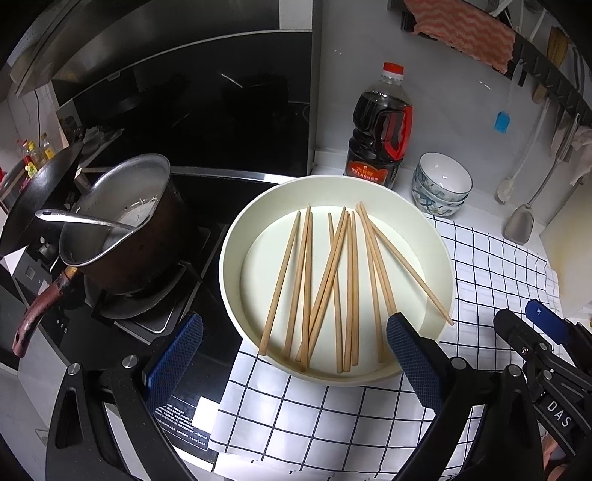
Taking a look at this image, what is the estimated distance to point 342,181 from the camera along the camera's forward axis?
1.129ft

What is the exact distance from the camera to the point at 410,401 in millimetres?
214

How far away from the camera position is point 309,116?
34.4 cm

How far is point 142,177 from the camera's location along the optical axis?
292mm

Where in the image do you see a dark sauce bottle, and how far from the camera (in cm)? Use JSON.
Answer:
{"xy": [378, 129], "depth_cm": 31.2}

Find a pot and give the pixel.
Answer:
[126, 219]

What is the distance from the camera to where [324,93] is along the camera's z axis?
376 mm

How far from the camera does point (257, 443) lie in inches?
7.20

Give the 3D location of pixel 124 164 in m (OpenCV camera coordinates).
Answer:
(-0.267, -0.123, 0.273)

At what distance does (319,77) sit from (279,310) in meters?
0.395

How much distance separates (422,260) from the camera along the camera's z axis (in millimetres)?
308

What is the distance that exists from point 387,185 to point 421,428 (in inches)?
15.49

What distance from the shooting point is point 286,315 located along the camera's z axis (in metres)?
0.269

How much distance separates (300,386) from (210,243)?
0.255 m

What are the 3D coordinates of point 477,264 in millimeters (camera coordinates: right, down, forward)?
(347, 43, 340)

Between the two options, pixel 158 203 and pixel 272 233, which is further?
pixel 272 233

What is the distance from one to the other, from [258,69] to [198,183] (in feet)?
0.909

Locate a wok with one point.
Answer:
(40, 193)

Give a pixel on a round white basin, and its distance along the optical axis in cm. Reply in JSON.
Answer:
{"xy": [438, 238], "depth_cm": 27.6}

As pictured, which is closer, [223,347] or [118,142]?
[223,347]

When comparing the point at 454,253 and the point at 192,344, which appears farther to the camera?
the point at 454,253
